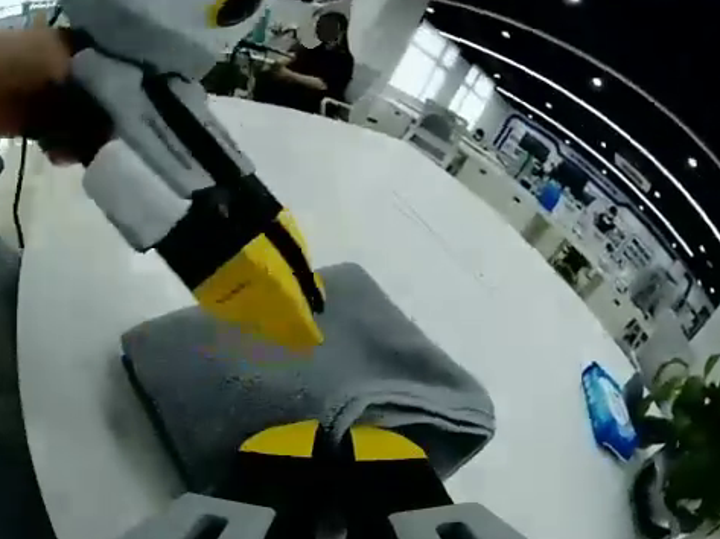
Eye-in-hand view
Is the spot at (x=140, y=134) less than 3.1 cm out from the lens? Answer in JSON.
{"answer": false}
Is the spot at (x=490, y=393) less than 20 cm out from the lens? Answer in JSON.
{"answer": false}
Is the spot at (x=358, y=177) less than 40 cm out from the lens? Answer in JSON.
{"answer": false}
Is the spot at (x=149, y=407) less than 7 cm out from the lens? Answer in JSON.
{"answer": false}
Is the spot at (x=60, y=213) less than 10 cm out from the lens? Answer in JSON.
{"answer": false}
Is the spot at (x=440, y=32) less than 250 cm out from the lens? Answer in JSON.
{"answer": false}
